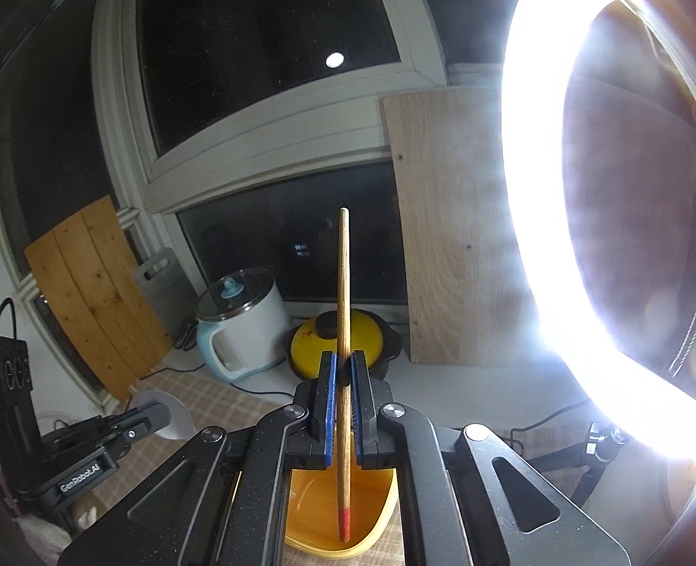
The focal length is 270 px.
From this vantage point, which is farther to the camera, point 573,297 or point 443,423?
point 443,423

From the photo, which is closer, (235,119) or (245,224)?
(235,119)

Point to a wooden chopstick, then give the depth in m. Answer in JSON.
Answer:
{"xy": [343, 305], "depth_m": 0.130}

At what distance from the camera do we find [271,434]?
0.068 metres

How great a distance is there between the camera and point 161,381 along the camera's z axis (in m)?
0.510

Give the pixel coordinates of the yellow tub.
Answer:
(374, 523)

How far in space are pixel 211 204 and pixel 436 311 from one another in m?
0.539

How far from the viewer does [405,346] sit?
1.564 feet

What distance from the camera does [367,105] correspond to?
29.6 centimetres

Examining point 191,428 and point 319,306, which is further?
point 319,306

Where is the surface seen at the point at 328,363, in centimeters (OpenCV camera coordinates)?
(-0.6, 3.1, 11.0)

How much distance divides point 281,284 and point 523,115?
1.977ft

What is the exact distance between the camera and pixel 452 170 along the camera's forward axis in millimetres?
284

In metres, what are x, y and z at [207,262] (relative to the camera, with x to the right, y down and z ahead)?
(-0.384, -0.078, 0.685)

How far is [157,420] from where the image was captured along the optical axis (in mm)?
144

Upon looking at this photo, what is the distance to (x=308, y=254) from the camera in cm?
55.3

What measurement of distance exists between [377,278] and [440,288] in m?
0.182

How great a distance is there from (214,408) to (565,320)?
0.526 m

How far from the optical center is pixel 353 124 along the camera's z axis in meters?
0.318
